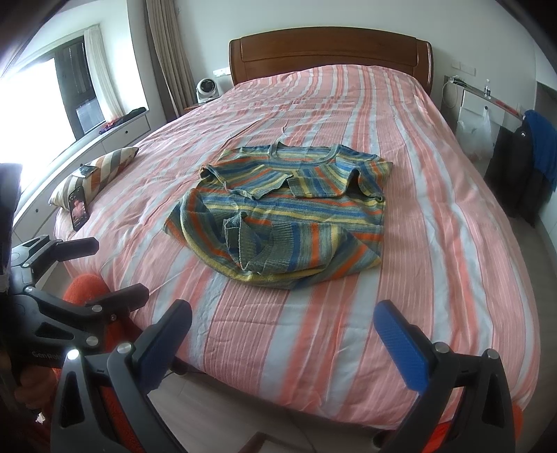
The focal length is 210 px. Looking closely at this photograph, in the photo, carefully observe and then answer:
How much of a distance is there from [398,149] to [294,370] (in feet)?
1.829

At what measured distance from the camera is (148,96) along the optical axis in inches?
64.84

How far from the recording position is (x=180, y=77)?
1746 millimetres

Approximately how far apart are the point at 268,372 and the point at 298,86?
1.636 metres

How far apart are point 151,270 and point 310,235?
258 mm

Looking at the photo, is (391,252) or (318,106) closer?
(391,252)

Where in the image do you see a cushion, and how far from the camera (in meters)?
[101, 171], 0.549 meters

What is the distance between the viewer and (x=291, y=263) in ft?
0.791

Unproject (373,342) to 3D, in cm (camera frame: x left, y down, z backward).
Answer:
(-10.2, 11.5, -20.1)

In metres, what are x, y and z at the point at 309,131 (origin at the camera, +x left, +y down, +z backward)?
(-0.089, -0.334, -0.610)

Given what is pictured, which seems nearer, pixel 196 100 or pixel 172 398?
pixel 172 398

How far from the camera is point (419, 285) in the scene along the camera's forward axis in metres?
0.231

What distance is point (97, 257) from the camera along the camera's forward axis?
339 mm

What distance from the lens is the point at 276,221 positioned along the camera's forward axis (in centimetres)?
32.8

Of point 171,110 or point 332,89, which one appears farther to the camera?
point 171,110

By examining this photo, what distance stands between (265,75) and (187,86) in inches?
40.75

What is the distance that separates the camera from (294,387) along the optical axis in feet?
0.651

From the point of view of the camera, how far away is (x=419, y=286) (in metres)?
0.230
